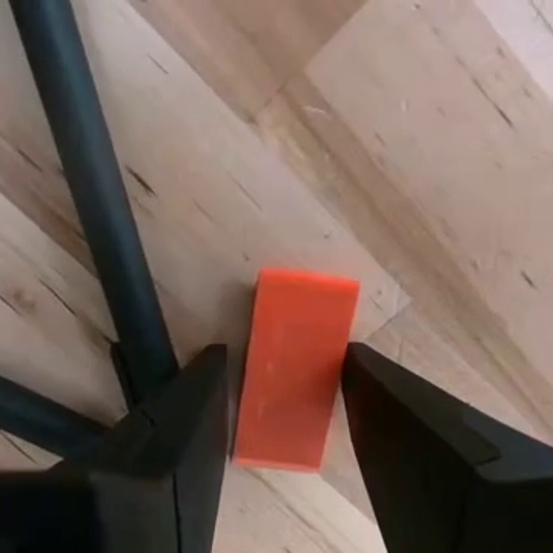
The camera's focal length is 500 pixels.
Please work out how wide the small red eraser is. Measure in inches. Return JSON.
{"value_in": 0.7}
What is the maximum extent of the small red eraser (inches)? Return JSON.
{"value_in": 1.5}
